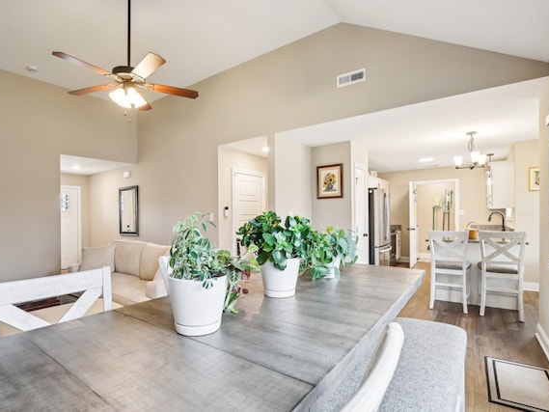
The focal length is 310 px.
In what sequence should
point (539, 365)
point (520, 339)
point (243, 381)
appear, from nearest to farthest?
point (243, 381) → point (539, 365) → point (520, 339)

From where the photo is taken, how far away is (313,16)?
3.57 meters

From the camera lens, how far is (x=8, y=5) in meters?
3.12

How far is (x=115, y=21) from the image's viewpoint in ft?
11.3

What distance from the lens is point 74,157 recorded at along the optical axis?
5.20 metres

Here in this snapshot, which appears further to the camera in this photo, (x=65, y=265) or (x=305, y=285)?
(x=65, y=265)

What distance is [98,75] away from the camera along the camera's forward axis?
183 inches

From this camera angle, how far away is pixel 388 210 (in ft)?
19.9

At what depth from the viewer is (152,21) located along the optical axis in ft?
11.3

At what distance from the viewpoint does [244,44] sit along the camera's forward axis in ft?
13.4

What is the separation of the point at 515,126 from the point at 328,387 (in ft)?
15.7

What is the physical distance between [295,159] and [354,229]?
1.34m

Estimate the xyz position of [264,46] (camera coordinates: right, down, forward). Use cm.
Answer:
(-13, -212, 414)

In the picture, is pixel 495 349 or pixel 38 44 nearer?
pixel 495 349

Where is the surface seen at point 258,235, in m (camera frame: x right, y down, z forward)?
(-0.07, 0.12, 1.23)

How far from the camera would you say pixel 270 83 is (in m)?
4.22

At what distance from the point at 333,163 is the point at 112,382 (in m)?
4.49

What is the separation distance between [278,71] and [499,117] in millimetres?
2696

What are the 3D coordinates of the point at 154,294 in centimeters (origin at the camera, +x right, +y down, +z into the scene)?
(-120, 89, 307)

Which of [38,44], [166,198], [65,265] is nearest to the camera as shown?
[38,44]

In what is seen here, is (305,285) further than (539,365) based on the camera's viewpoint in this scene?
No

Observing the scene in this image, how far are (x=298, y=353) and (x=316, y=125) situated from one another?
343 cm

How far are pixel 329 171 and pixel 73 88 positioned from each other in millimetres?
4412
